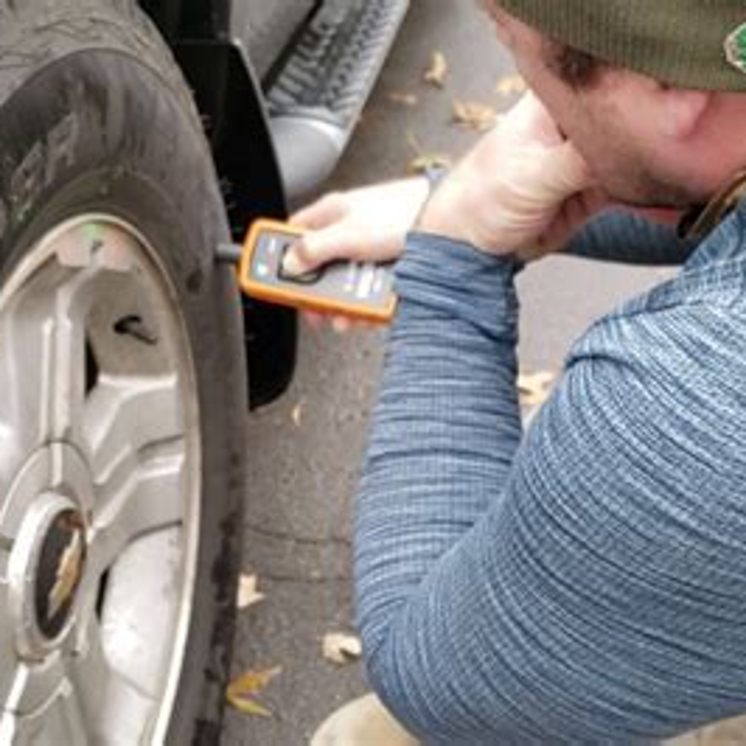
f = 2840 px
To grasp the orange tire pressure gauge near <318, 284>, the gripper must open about 0.05m.
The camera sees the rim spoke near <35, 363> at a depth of 1.79m.
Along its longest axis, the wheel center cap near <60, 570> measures 0.08m.
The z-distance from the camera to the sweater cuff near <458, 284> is 1.72m.
